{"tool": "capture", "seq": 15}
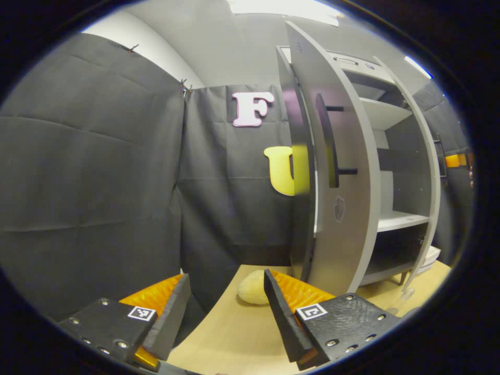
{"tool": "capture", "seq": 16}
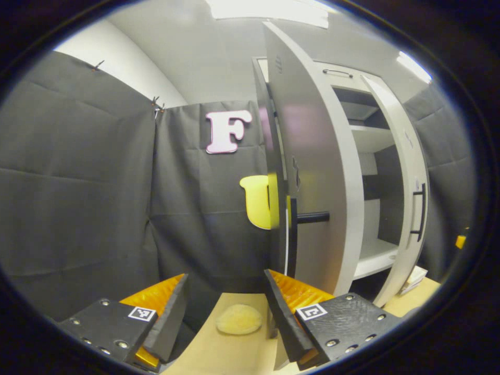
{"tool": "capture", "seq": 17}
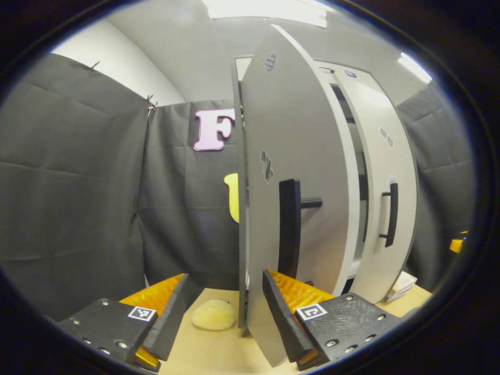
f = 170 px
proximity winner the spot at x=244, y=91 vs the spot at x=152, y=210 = spot at x=244, y=91
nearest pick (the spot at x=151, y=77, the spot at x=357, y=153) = spot at x=357, y=153
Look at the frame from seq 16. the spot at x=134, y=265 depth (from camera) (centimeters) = 56.9
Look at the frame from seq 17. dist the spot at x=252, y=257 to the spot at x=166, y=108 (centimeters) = 120.5
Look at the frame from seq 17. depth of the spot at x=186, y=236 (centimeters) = 78.8
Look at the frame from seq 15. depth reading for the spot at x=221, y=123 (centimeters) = 97.4
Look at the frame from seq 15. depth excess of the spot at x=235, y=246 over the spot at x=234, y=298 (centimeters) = 36.5
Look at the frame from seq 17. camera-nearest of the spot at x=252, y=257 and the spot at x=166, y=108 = spot at x=252, y=257
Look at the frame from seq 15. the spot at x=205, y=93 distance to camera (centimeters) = 103.2
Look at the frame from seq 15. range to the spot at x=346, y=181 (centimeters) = 21.7
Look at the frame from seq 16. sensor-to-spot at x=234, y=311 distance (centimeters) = 48.2
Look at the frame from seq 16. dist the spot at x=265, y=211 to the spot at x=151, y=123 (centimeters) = 94.7
